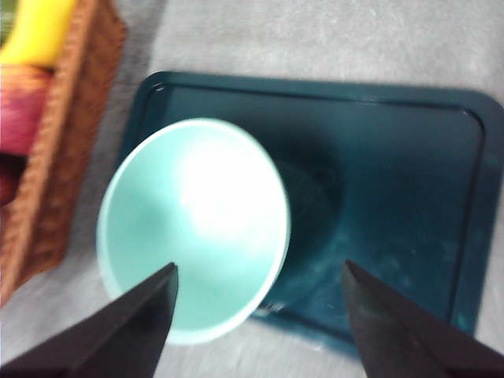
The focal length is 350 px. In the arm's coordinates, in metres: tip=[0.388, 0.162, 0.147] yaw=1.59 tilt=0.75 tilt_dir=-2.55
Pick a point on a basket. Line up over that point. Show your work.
Basket: pixel (37, 218)
Where the gripper would land: (336, 275)
Offset right in the image ~ -0.200 m
Offset up in the image ~ 0.037 m
Image right, in the arm's axes = (cos(yaw), sin(yaw)) = (cos(1.59), sin(1.59)) = (-0.019, 1.000)
Image up, in the arm's axes = (-sin(yaw), cos(yaw)) = (-1.000, -0.019)
Move = offset right * image right + offset up * image up = -0.200 * (-0.019, 1.000) + 0.037 * (-1.000, -0.019) = (-0.033, -0.201) m
Goal = tip + move = (0.388, 0.162) + (-0.033, -0.201) = (0.355, -0.039) m
Length of the move = sqrt((-0.033)**2 + (-0.201)**2) = 0.204 m
Lined up to begin with (within 0.02 m)? 0.204 >= 0.02, so no
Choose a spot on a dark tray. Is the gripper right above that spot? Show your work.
Dark tray: pixel (390, 169)
Where the gripper would land: (336, 275)
Offset right in the image ~ 0.036 m
Offset up in the image ~ 0.062 m
Image right, in the arm's axes = (cos(yaw), sin(yaw)) = (cos(1.59), sin(1.59)) = (-0.019, 1.000)
Image up, in the arm's axes = (-sin(yaw), cos(yaw)) = (-1.000, -0.019)
Move = offset right * image right + offset up * image up = 0.036 * (-0.019, 1.000) + 0.062 * (-1.000, -0.019) = (-0.063, 0.035) m
Goal = tip + move = (0.388, 0.162) + (-0.063, 0.035) = (0.325, 0.197) m
Length of the move = sqrt((-0.063)**2 + 0.035**2) = 0.072 m
Lined up (within 0.02 m)? 0.072 >= 0.02, so no
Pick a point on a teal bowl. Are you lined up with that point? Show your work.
Teal bowl: pixel (194, 200)
Where the gripper would land: (336, 275)
Offset right in the image ~ -0.096 m
Offset up in the image ~ 0.051 m
Image right, in the arm's axes = (cos(yaw), sin(yaw)) = (cos(1.59), sin(1.59)) = (-0.019, 1.000)
Image up, in the arm's axes = (-sin(yaw), cos(yaw)) = (-1.000, -0.019)
Move = offset right * image right + offset up * image up = -0.096 * (-0.019, 1.000) + 0.051 * (-1.000, -0.019) = (-0.049, -0.097) m
Goal = tip + move = (0.388, 0.162) + (-0.049, -0.097) = (0.339, 0.065) m
Length of the move = sqrt((-0.049)**2 + (-0.097)**2) = 0.109 m
Lined up (within 0.02 m)? 0.109 >= 0.02, so no
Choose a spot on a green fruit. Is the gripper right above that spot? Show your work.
Green fruit: pixel (5, 21)
Where the gripper would land: (336, 275)
Offset right in the image ~ -0.256 m
Offset up in the image ~ 0.207 m
Image right, in the arm's axes = (cos(yaw), sin(yaw)) = (cos(1.59), sin(1.59)) = (-0.019, 1.000)
Image up, in the arm's axes = (-sin(yaw), cos(yaw)) = (-1.000, -0.019)
Move = offset right * image right + offset up * image up = -0.256 * (-0.019, 1.000) + 0.207 * (-1.000, -0.019) = (-0.202, -0.260) m
Goal = tip + move = (0.388, 0.162) + (-0.202, -0.260) = (0.186, -0.098) m
Length of the move = sqrt((-0.202)**2 + (-0.260)**2) = 0.329 m
Lined up (within 0.02 m)? 0.329 >= 0.02, so no
